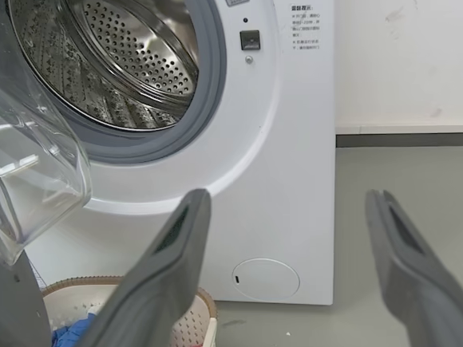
Operator: Estimate the round cap located at x=266, y=279's real width, not how big it looks in the image. In inches, please. Number only.
Robot: 4
